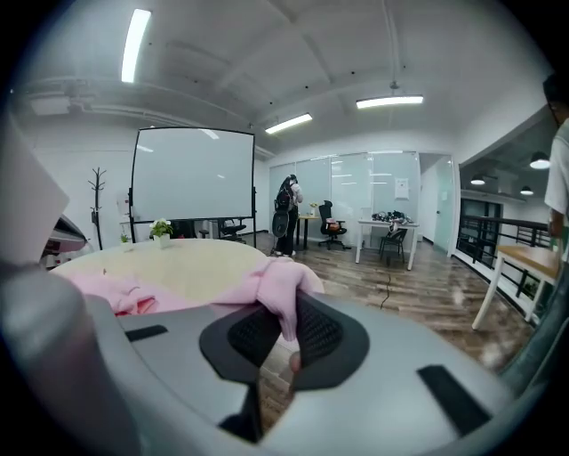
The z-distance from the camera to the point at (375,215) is two hundred twenty-one centimetres.
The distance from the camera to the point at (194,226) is one hundred fifty-five centimetres.
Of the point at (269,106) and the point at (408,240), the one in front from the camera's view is the point at (408,240).
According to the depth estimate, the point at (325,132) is three hundred twenty-three centimetres from the camera.
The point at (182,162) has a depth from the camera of ninety-five centimetres.
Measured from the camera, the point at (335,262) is two hundred twenty-five centimetres away.
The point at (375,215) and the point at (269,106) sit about three hundred seventy-five centimetres from each other.
